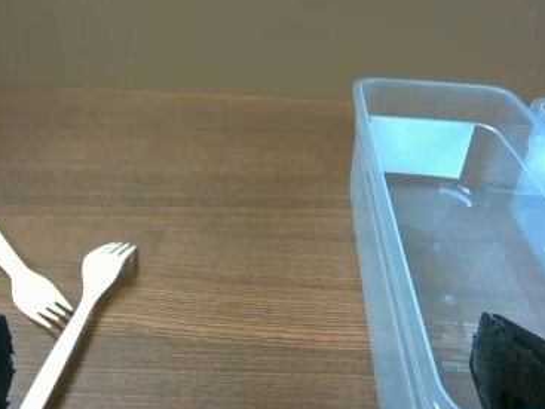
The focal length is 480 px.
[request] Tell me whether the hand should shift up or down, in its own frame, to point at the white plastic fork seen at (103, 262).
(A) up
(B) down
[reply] (B) down
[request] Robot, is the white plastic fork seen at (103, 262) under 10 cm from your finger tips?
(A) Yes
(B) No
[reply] (B) No
